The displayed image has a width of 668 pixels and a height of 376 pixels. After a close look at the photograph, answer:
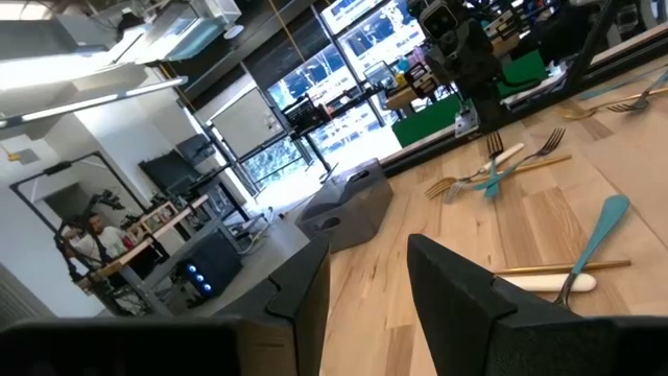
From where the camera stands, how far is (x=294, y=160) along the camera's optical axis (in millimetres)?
4785

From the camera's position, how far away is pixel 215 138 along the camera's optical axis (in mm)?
4760

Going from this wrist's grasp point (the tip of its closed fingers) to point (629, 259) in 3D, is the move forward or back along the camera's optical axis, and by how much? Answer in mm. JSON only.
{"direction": "forward", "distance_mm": 168}

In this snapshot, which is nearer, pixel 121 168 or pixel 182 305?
pixel 182 305

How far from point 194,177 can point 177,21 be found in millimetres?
1843

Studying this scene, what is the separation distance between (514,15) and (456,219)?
305mm

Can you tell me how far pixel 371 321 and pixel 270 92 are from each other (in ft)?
14.839

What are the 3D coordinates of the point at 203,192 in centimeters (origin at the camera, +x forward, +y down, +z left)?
(412.5, 1.8, 164.4)

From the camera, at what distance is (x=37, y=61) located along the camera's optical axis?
3.029 metres

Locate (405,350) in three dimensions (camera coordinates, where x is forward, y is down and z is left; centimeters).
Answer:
(32.9, 15.6, -6.7)

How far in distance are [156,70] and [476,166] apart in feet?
17.115

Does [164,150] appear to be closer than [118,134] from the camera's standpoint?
No

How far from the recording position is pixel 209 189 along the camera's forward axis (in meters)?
4.356

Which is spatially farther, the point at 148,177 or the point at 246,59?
the point at 246,59

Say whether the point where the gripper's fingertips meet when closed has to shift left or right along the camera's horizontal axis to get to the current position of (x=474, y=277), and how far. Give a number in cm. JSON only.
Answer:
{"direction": "right", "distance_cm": 2.0}

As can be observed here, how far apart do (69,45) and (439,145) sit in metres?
3.943

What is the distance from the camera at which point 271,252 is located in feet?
11.366

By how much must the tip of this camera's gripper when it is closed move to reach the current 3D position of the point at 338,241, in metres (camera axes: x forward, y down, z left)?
(0.491, 0.070, 0.008)

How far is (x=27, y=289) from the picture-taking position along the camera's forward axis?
367.7cm

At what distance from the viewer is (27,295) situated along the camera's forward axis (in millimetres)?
3679

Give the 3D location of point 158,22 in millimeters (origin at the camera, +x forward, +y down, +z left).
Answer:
(3850, -1939, 2062)

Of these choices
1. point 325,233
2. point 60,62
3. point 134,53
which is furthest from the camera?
point 134,53

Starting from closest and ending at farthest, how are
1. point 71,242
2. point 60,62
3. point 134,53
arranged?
point 71,242 < point 60,62 < point 134,53

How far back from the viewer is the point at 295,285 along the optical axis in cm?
7.1

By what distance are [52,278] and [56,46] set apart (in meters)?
2.514

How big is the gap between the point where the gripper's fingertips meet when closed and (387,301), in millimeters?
327

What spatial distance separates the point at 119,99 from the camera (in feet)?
13.593
